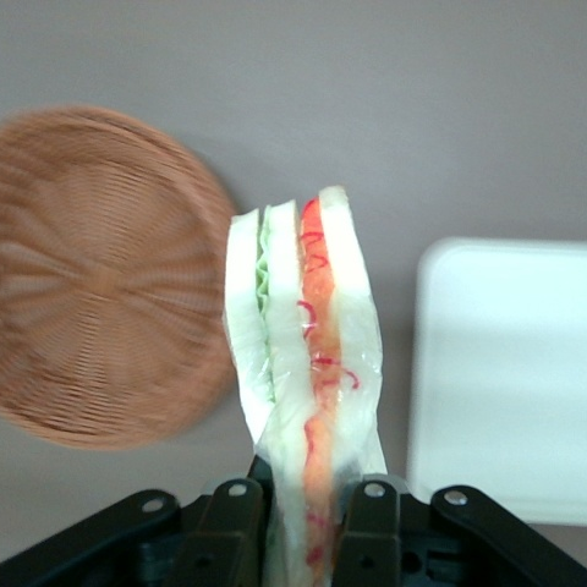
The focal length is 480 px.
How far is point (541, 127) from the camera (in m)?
0.415
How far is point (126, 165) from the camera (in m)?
0.421
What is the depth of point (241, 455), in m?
0.470
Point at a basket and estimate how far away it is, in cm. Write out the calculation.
Location: (89, 220)
Endpoints: (92, 108), (92, 448)
Size in pixels = 448 - 108 = 340 px
Actual size ≈ 28.9 cm
Depth = focal length × actual size / size in pixels = 480 × 28.9 / 340 = 40.8 cm
